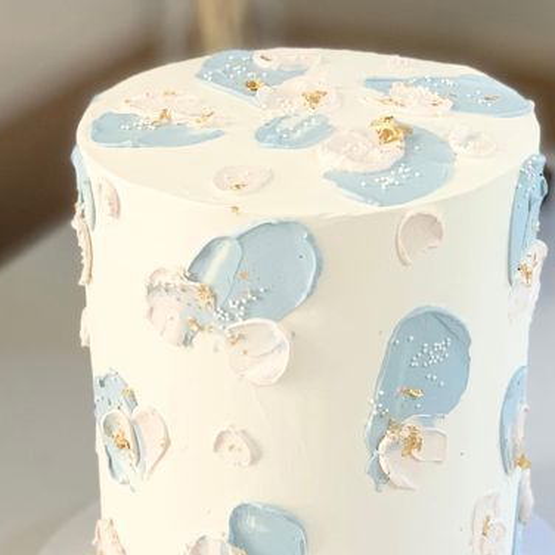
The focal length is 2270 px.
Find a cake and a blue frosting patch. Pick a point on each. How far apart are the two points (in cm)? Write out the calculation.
Cake: pixel (309, 374), depth ~ 74.8 cm
Blue frosting patch: pixel (418, 375), depth ~ 76.0 cm
Offset across the image ~ 3.6 cm
Depth offset = 76.0 - 74.8 = 1.2 cm
Total distance = sqrt(offset across the image**2 + depth offset**2) = sqrt(3.6**2 + 1.2**2) = 3.8 cm
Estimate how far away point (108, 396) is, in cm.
79.8
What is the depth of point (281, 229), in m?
0.726
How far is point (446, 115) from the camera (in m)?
0.793
